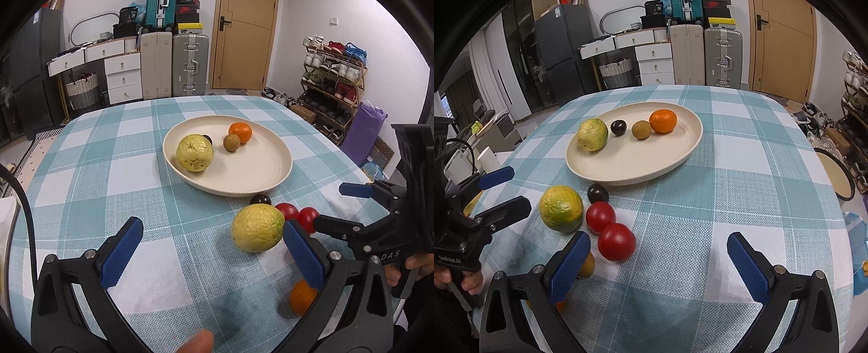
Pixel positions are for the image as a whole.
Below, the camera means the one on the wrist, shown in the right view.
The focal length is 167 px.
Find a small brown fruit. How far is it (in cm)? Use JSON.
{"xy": [641, 129], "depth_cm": 22.1}
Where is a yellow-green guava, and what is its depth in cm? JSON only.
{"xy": [593, 134], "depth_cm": 20.5}
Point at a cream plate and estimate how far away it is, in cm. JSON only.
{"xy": [629, 168], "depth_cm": 20.2}
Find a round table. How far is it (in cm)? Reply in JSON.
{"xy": [745, 168], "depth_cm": 18.2}
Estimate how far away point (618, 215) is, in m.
0.163
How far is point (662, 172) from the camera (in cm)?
16.4
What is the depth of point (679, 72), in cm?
142.1
